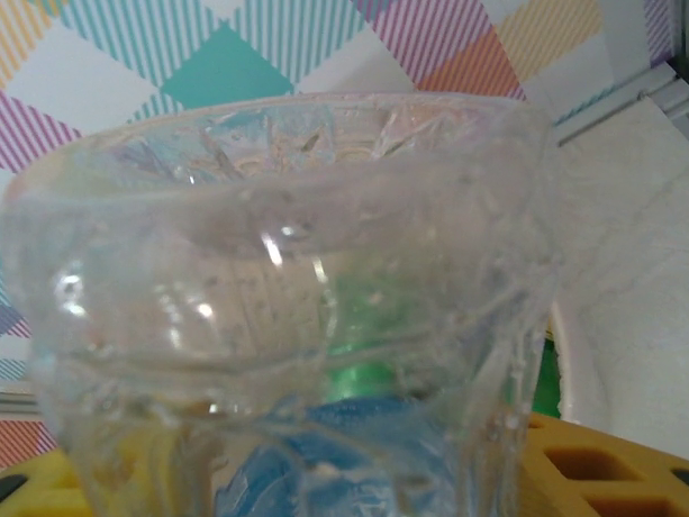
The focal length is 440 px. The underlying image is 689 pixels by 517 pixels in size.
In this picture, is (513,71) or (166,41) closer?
(166,41)

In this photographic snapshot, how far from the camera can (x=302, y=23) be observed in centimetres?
37.3

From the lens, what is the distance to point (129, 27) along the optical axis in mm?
343

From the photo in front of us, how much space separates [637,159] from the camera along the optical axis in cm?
46.3

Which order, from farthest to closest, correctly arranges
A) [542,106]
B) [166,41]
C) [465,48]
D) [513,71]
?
1. [542,106]
2. [513,71]
3. [465,48]
4. [166,41]

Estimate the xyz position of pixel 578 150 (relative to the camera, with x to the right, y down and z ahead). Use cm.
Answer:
(26.6, -12.3, 50.2)

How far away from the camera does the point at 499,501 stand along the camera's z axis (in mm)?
67

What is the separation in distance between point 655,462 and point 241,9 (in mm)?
389

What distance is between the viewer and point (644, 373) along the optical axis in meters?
0.401

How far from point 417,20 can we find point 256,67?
0.150 meters

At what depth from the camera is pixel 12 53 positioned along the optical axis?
13.36 inches

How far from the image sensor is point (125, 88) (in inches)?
15.14

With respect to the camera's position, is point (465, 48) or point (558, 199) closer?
point (465, 48)

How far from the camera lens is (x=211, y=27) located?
0.358 meters

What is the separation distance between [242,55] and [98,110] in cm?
14.2

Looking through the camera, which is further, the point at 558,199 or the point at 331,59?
the point at 558,199

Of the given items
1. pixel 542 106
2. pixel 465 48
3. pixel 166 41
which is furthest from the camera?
pixel 542 106

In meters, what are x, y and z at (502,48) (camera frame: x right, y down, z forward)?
(0.158, -0.209, 0.440)

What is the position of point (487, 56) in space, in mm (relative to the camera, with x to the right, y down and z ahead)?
(144, -203, 444)

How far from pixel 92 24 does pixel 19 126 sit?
5.11 inches

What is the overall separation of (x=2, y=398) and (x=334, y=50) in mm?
913

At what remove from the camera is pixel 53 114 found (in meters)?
0.388

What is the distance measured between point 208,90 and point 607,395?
467 mm
